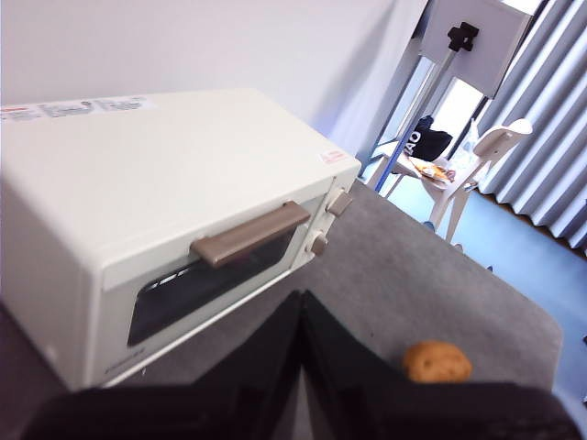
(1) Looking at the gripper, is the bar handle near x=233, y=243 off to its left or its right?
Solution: left
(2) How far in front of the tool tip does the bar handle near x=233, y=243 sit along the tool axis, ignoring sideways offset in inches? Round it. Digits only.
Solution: 8
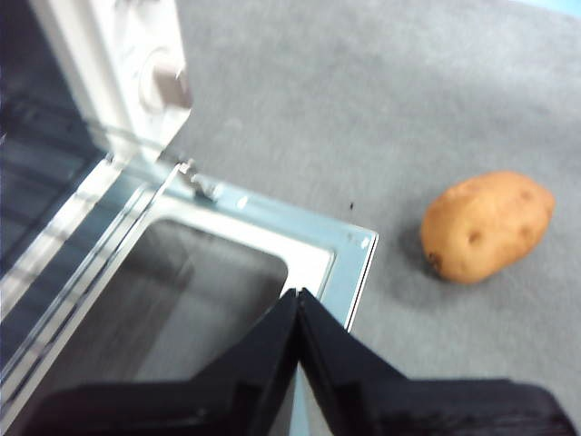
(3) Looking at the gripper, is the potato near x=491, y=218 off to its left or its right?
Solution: right
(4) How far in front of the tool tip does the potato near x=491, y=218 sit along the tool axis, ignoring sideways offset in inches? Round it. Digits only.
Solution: 5
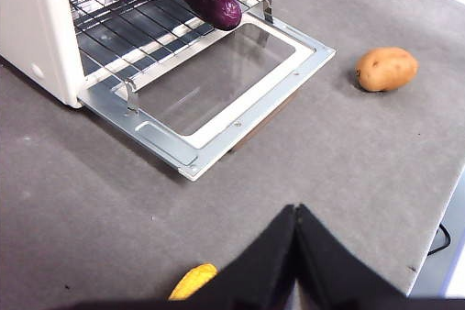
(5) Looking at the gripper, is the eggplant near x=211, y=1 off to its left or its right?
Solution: left
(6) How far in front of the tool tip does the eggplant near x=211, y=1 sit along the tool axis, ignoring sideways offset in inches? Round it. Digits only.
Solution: 16
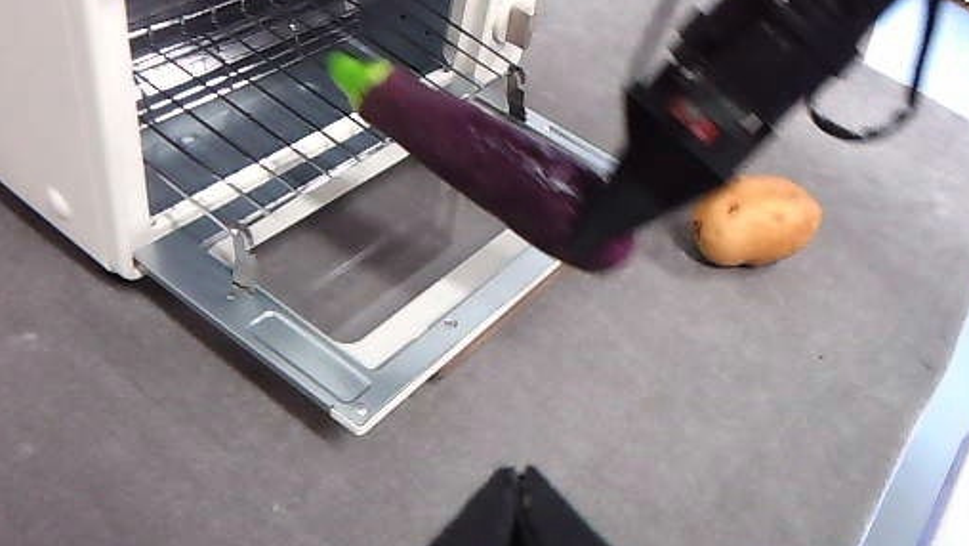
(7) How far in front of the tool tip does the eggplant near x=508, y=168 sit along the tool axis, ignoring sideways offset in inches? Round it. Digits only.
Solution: 11
